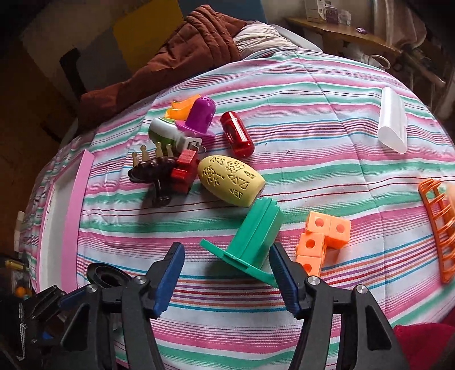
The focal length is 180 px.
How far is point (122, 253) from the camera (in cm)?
18.2
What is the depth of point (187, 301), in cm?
14.3
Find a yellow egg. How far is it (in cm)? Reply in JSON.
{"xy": [231, 180], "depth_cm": 16.0}
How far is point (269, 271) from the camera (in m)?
0.14
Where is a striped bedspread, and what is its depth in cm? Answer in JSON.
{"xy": [308, 108], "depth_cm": 21.0}
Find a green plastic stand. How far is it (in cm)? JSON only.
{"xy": [247, 251], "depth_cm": 12.3}
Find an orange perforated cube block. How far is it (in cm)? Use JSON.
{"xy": [338, 236], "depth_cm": 11.7}
